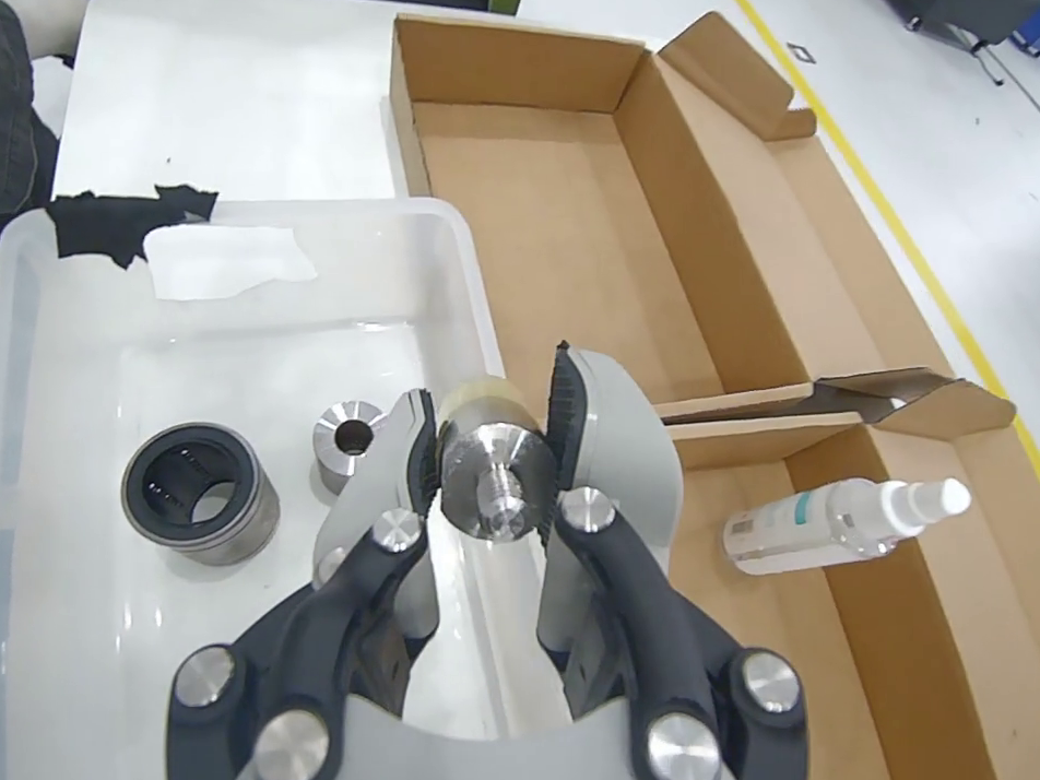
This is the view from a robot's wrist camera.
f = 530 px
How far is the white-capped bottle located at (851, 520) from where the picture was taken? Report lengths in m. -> around 0.244 metres
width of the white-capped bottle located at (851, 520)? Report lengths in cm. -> around 4.0 centimetres
